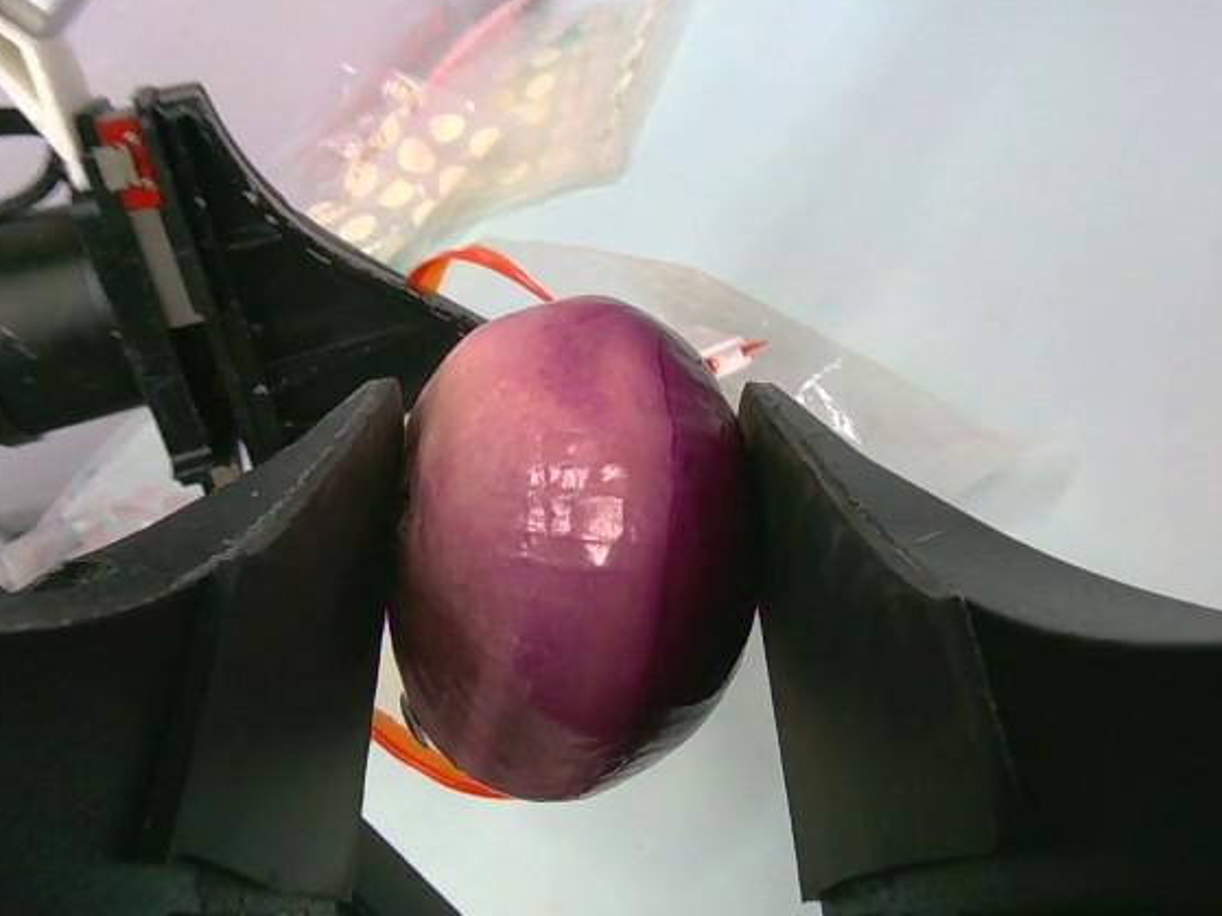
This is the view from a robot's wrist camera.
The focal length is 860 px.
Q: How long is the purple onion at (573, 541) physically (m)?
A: 0.073 meters
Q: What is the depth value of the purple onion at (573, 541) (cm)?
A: 11.0 centimeters
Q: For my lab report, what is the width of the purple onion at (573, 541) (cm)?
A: 5.1 centimeters
